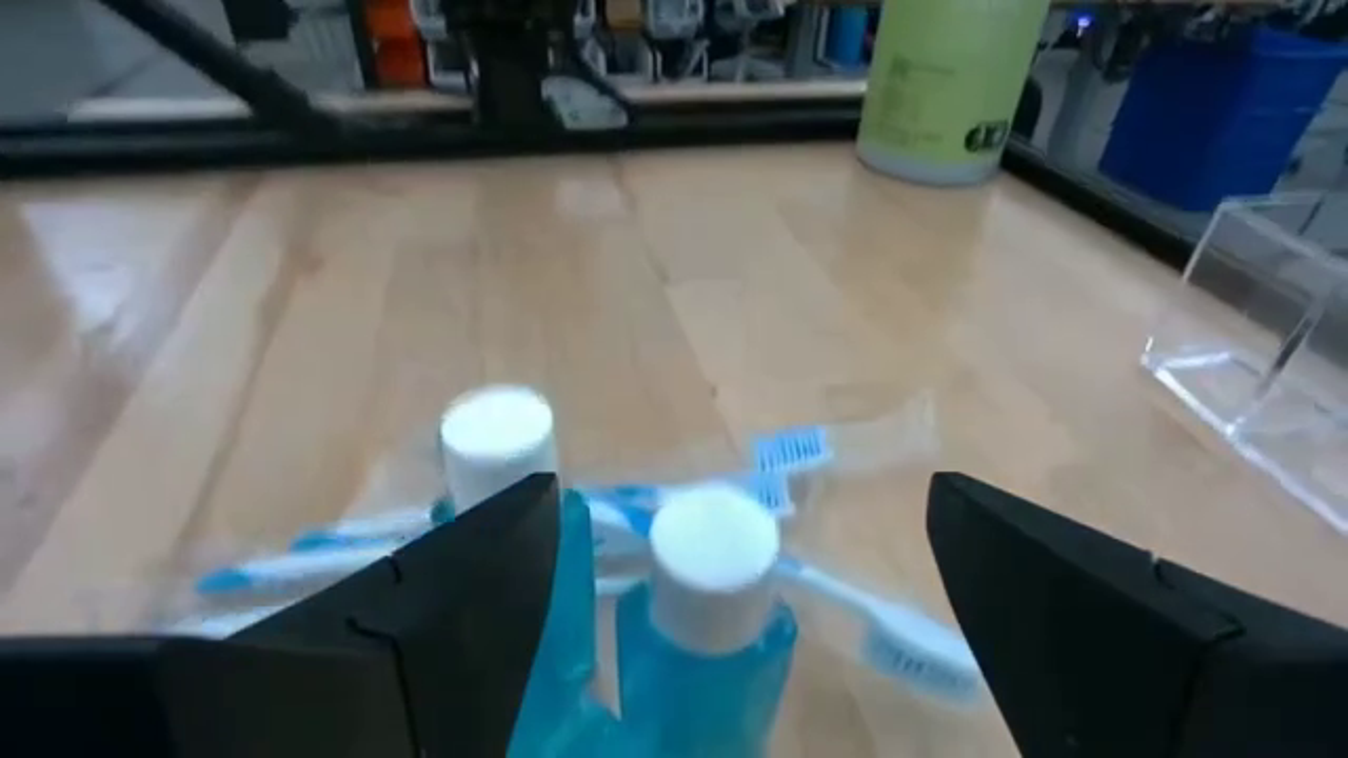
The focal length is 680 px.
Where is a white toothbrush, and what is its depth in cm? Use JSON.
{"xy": [915, 649], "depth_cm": 17.1}
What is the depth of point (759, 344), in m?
0.323
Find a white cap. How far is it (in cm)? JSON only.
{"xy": [712, 529], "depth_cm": 11.8}
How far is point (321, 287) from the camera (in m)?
0.350
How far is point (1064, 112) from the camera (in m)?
2.643
